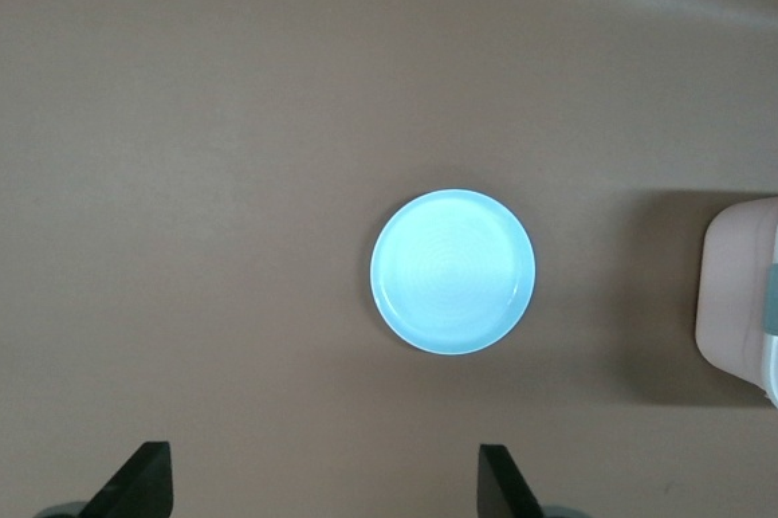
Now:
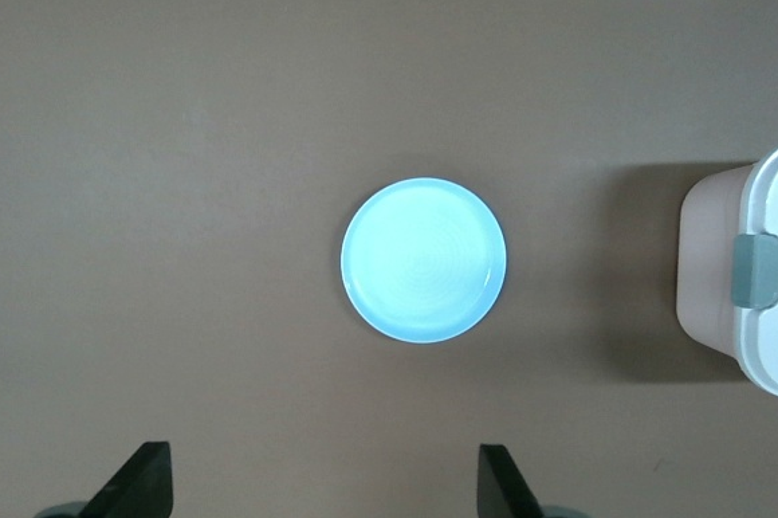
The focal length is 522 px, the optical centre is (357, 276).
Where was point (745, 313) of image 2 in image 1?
[775, 341]
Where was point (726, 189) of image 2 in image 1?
[756, 219]
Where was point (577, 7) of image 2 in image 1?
[616, 31]
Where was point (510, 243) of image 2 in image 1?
[538, 260]
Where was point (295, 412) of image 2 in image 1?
[313, 419]
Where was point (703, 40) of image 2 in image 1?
[734, 73]
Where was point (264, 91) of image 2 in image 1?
[302, 93]
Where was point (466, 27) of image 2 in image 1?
[507, 43]
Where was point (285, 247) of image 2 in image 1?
[313, 251]
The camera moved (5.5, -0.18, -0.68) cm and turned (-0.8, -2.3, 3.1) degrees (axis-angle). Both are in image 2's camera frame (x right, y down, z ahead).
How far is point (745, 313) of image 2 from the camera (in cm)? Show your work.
In image 1: (775, 341)
Lens distortion: small
With the camera's turn undone = (775, 341) rotated by (0.8, 2.3, -3.1) degrees = (813, 312)
Shift in x = 813 - 745 = 68 px
Pixels from centre = 813 - 357 = 456 px
Depth = (focal length * move right - pixels from centre * move ahead) / shift = (522 * 5.5 - 456 * (-0.68)) / 68 = (2871 - (-310.08)) / 68 = 3181.08 / 68 = 46.8 cm
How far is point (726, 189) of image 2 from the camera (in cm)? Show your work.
In image 1: (756, 219)
Lens distortion: small
With the camera's turn undone = (756, 219) rotated by (0.8, 2.3, -3.1) degrees = (787, 187)
Shift in x = 787 - 726 = 61 px
Pixels from centre = 787 - 357 = 430 px
Depth = (focal length * move right - pixels from centre * move ahead) / shift = (522 * 5.5 - 430 * (-0.68)) / 61 = (2871 - (-292.4)) / 61 = 3163.4 / 61 = 51.9 cm
